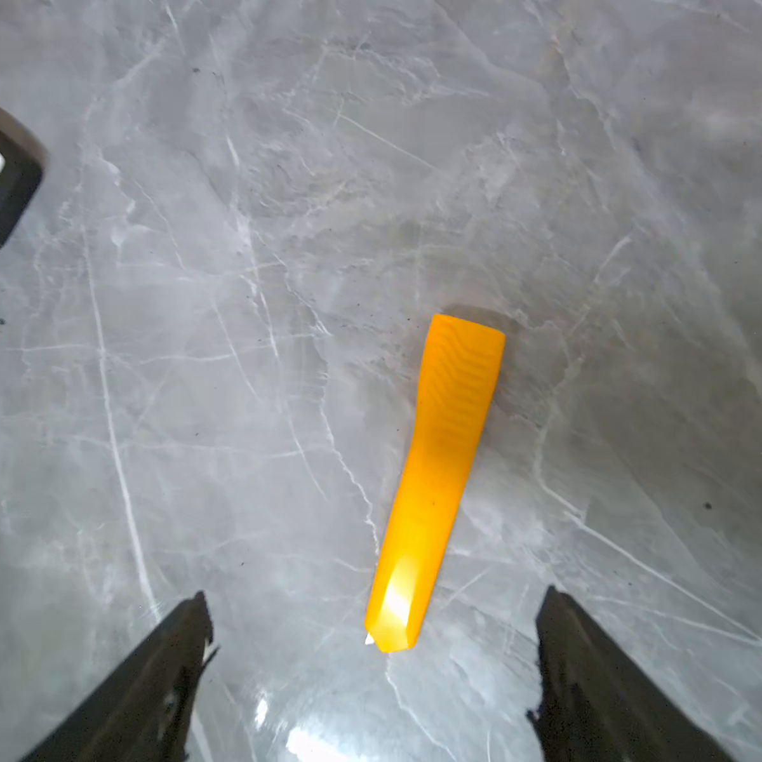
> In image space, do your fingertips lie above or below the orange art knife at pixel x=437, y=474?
In the shot, the fingertips are below the orange art knife at pixel x=437, y=474.
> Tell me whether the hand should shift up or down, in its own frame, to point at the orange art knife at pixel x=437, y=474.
Move the gripper down.
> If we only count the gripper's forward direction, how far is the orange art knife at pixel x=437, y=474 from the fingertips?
Close to 0.087 metres.
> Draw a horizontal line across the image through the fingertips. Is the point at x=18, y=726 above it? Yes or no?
No.
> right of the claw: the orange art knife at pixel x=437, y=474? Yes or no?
Yes.
